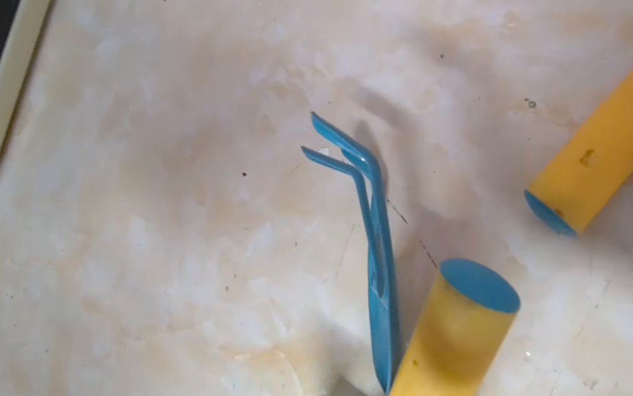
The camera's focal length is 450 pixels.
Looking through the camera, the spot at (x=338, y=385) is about 20.8 centimeters away.
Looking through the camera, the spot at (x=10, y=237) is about 32.3 centimeters away.
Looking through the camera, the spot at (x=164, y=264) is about 26.3 centimeters away.
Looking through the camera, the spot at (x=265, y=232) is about 23.5 centimeters away.
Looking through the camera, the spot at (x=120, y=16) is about 30.0 centimeters away.
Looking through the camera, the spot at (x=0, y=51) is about 31.0 centimeters away.
